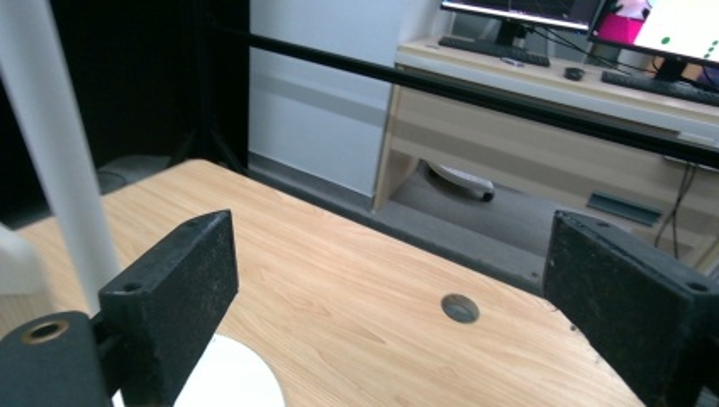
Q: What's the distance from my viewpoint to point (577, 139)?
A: 122.4 centimeters
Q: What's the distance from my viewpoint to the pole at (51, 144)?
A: 14.3 centimeters
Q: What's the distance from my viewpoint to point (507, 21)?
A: 152.8 centimeters
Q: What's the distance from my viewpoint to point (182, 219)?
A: 54.6 centimeters
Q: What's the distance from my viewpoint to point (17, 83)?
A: 13.1 centimeters
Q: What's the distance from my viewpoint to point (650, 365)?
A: 6.8 centimeters
